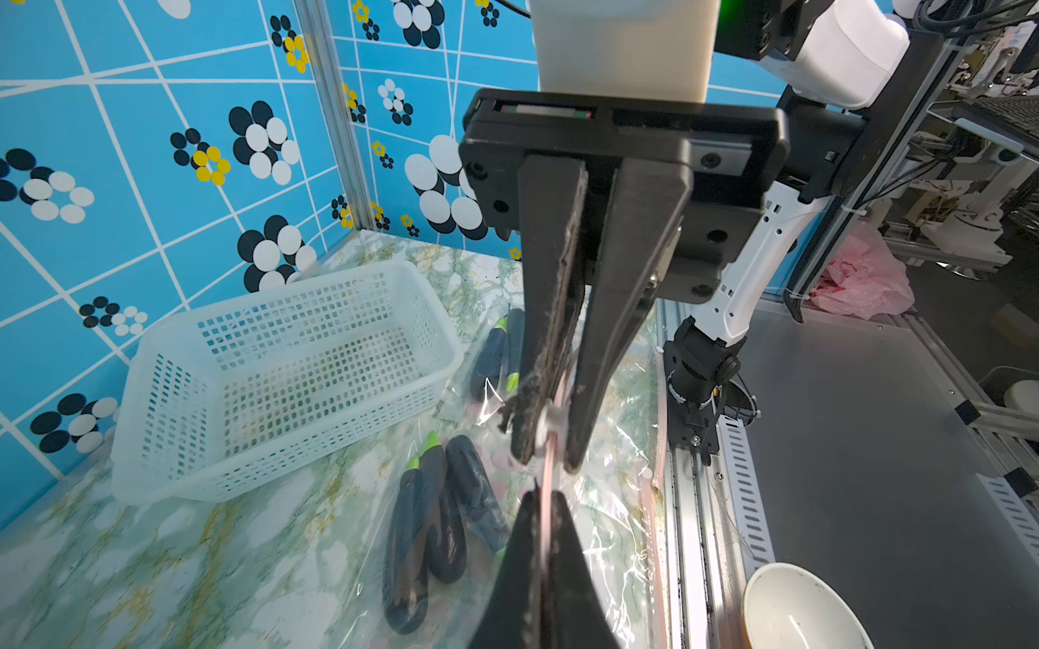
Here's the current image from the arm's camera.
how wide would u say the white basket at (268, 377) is About 25.1 cm, judging by the image.
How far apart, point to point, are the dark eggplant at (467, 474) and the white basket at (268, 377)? Just about 35.9 cm.
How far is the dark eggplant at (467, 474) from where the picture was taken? The dark eggplant at (467, 474) sits about 44.8 cm away.
